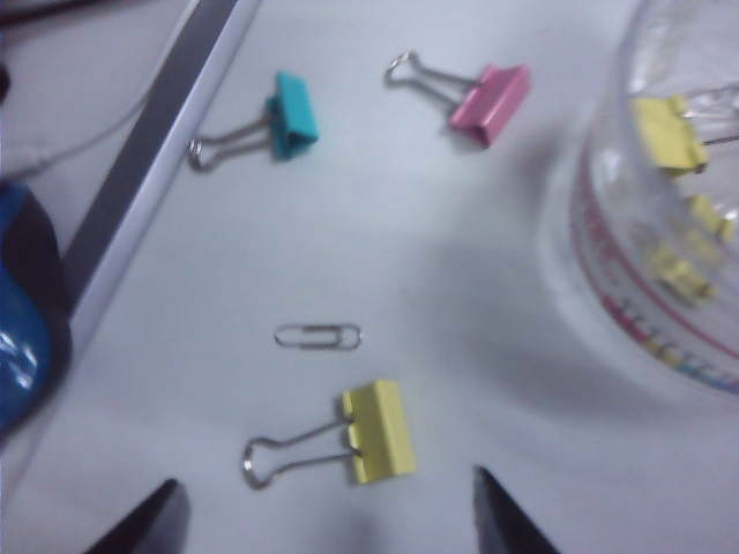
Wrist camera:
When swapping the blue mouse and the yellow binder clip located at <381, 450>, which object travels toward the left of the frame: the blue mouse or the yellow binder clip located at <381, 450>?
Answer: The yellow binder clip
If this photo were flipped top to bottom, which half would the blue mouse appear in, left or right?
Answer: Left
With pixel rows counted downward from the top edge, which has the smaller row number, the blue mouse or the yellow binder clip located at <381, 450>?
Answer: The blue mouse
